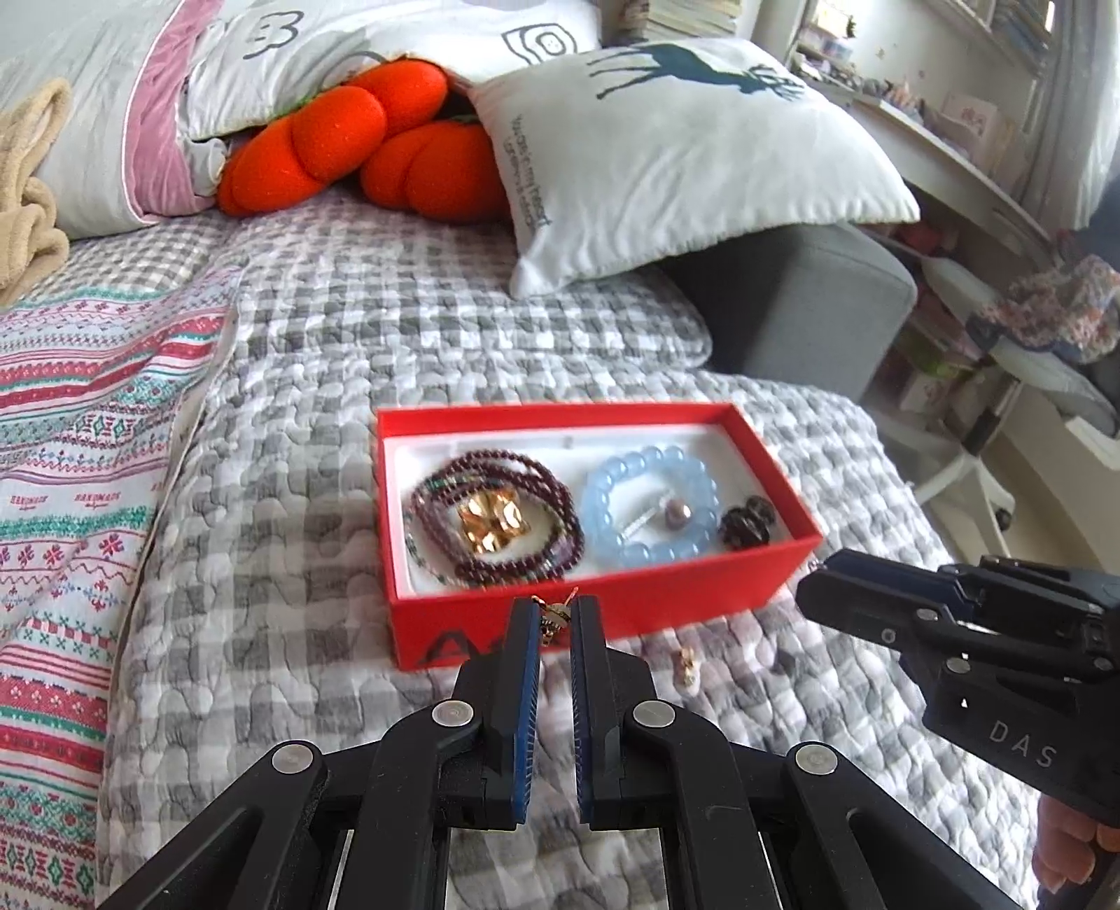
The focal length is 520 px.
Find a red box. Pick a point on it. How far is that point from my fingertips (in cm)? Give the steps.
Where the fingertips would meet: pixel (561, 606), depth ≈ 13.1 cm
Red box: pixel (449, 627), depth ≈ 16.9 cm
Forward = object depth - fingertip depth = 16.9 - 13.1 = 3.8 cm
Right of the fingertips ≈ -3.8 cm
Down from the fingertips ≈ 1.9 cm
Straight-line distance = √(forward² + right² + down²) = √(3.8² + (-3.8)² + 1.9²) = 5.7 cm
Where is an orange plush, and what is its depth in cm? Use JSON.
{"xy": [425, 165], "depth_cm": 51.4}
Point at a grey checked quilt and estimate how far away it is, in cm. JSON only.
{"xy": [258, 636], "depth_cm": 18.0}
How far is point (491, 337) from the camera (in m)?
0.403
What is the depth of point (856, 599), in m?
0.145
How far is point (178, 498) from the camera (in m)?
0.226
